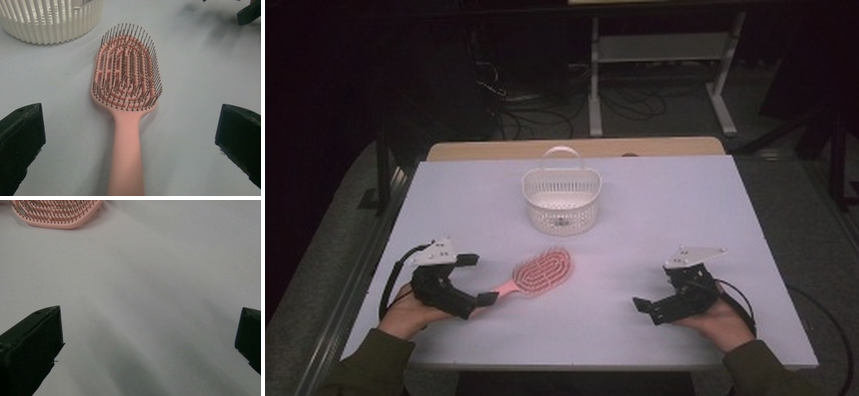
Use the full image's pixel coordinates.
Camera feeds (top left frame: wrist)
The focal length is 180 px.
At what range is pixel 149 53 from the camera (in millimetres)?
238

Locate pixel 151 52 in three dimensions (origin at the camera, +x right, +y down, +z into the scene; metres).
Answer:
(0.029, -0.067, 0.259)

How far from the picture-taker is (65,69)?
206 millimetres

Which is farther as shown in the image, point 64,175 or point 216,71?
point 216,71

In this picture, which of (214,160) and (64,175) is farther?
(214,160)

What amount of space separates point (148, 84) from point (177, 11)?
0.736ft

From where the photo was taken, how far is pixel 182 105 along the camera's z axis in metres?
0.210

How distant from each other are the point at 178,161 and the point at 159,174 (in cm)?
2.3

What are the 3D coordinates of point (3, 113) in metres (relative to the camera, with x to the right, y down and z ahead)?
(-0.121, 0.014, 0.158)

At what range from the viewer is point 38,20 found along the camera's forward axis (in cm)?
19.0

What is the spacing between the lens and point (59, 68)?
0.672 ft

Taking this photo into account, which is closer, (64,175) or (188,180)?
(64,175)

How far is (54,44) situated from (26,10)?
0.174 feet

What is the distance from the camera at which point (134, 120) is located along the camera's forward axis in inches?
6.17

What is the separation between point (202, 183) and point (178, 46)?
0.198 meters

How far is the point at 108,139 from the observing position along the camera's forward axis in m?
0.166

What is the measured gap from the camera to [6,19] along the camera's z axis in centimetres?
19.2
